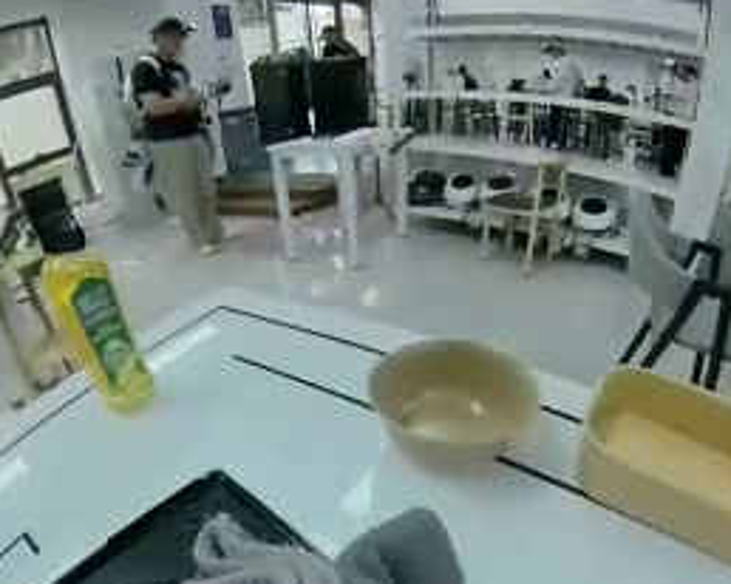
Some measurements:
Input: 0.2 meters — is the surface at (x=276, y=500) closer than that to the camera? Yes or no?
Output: no
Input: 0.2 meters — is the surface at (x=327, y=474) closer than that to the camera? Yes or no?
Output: no
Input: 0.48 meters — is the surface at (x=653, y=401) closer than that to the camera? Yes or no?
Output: yes
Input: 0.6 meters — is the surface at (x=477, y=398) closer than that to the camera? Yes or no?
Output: yes
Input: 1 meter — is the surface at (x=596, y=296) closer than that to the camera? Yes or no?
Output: no
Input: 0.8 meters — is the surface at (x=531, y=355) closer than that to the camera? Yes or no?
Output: no
